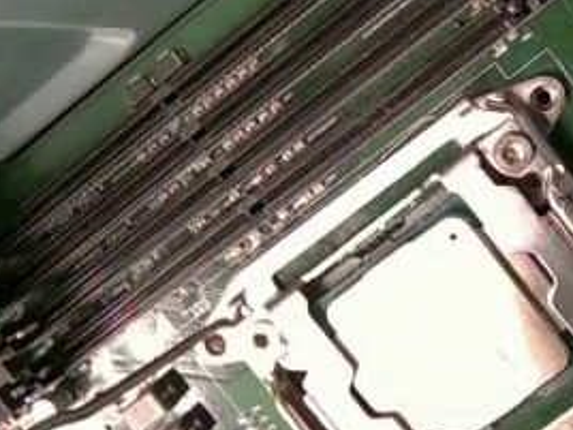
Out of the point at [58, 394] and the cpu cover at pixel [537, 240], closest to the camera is the cpu cover at pixel [537, 240].
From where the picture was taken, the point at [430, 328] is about 183 millimeters away.
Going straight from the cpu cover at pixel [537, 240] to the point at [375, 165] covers 39 millimeters.
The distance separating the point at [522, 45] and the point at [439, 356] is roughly 69 millimeters.
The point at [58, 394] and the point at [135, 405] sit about 22 millimeters from each other.
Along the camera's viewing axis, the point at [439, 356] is 184 millimeters out.
